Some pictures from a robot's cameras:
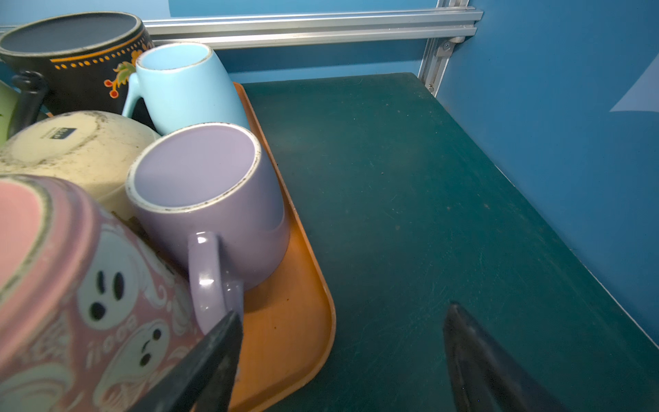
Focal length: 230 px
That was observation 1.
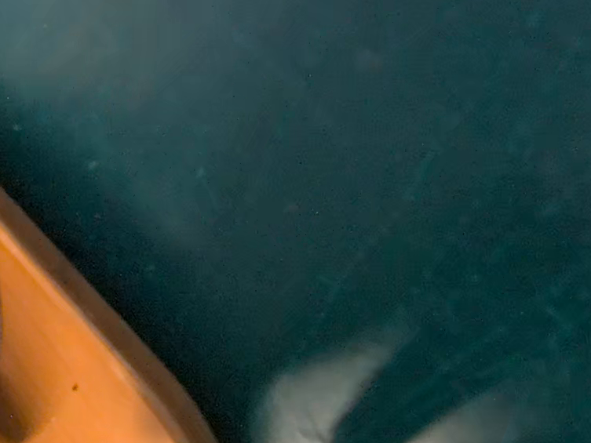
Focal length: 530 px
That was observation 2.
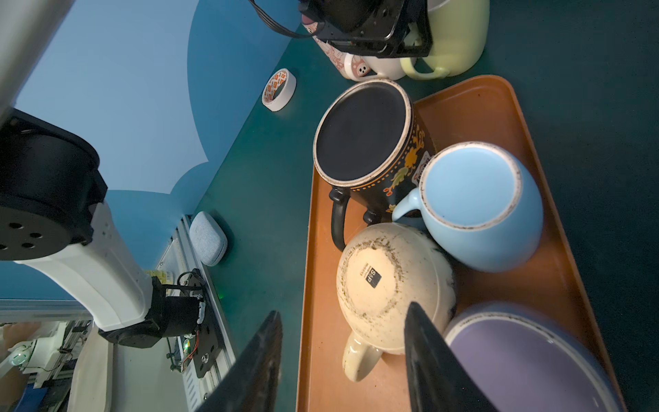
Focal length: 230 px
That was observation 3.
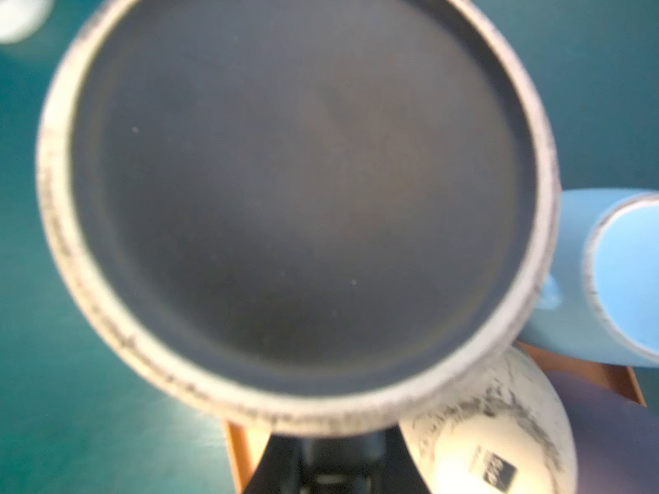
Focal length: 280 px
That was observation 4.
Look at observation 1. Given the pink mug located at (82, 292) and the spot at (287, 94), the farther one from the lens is the spot at (287, 94).
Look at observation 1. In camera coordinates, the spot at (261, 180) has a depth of 13.5 centimetres.
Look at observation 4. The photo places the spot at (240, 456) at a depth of 20.2 centimetres.
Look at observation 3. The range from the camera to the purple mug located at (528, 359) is 11.9 centimetres.
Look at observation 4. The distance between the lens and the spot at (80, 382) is 21.6 centimetres.
